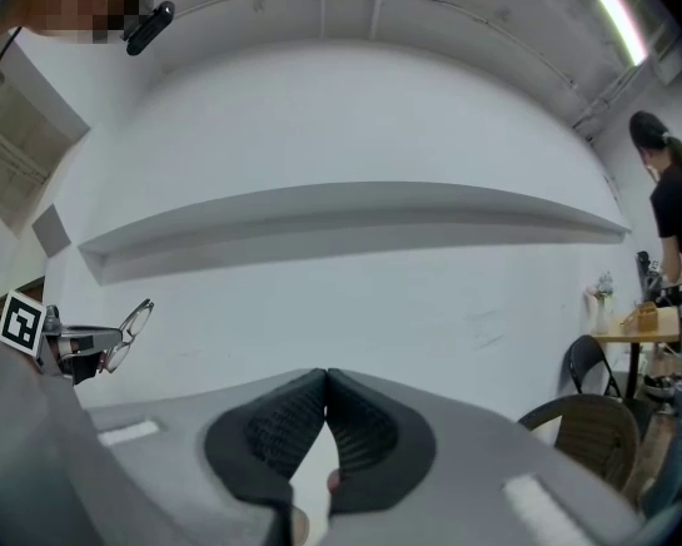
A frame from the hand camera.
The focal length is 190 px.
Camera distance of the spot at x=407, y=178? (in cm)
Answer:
51.7
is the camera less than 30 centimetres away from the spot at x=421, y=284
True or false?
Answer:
false
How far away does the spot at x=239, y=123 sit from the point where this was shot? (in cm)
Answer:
54.3
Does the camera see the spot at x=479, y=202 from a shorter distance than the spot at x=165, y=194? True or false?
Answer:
false
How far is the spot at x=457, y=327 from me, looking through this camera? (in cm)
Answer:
59.7
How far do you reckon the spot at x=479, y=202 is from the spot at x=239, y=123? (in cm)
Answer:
97.3
